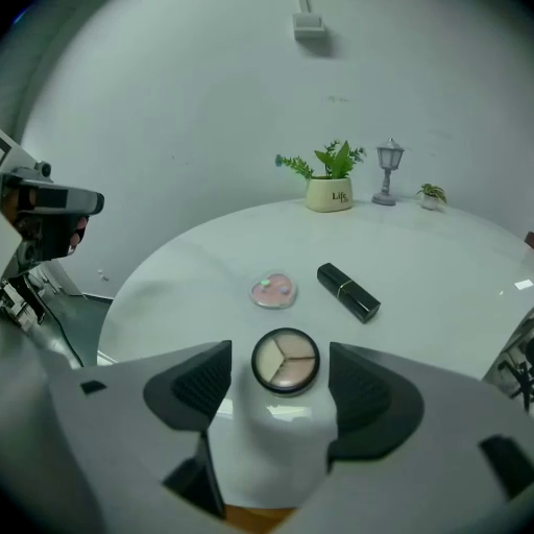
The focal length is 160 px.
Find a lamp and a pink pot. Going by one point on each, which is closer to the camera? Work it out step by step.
Lamp: pixel (390, 170), depth ~ 35.7 cm
Pink pot: pixel (273, 291), depth ~ 17.6 cm
Depths: 17.6 < 35.7
Closer to the camera: pink pot
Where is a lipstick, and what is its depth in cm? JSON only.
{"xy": [347, 291], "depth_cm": 14.5}
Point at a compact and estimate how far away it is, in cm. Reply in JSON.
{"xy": [285, 360], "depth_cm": 10.3}
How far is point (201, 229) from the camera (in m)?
0.375
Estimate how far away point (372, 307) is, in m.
0.128
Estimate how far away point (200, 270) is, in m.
0.232
